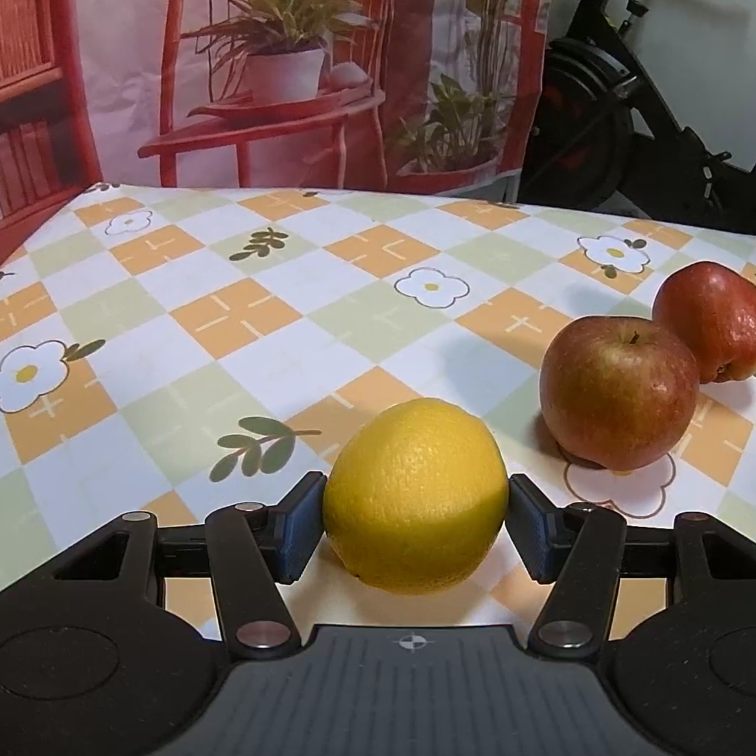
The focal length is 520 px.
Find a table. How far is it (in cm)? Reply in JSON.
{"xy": [164, 324], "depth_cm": 25.8}
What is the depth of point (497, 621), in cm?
15.5
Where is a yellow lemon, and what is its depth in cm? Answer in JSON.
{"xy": [418, 494], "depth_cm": 12.6}
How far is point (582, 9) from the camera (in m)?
1.027
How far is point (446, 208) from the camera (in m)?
0.394
